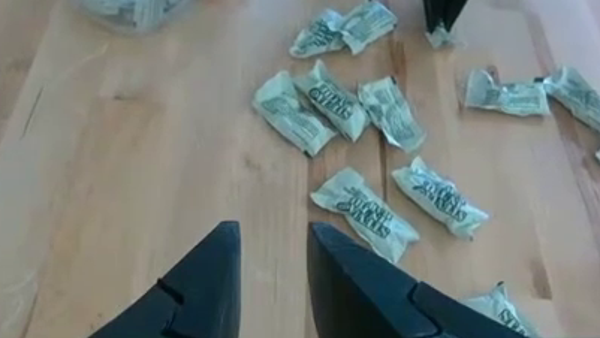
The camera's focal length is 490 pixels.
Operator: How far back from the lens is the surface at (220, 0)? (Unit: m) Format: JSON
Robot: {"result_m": 0.344}
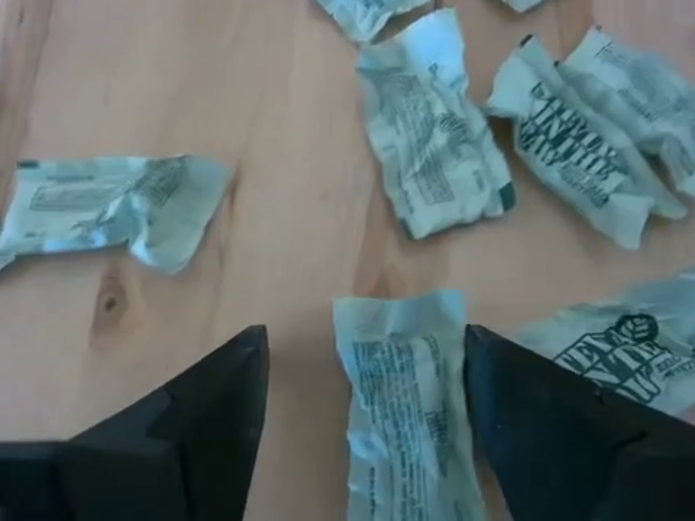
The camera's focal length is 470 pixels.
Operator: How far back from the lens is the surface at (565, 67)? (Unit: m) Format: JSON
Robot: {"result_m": 0.128}
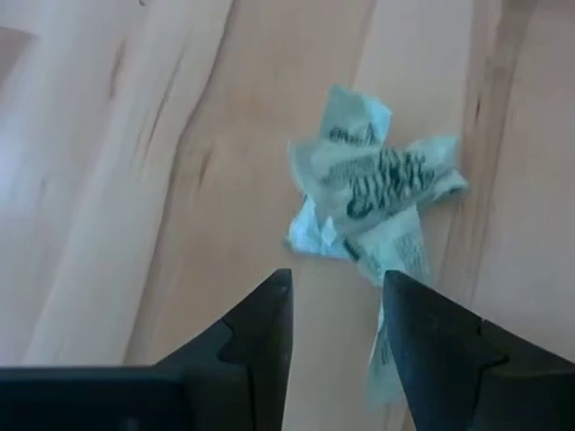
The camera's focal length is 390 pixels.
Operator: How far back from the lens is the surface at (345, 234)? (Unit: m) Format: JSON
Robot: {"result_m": 0.116}
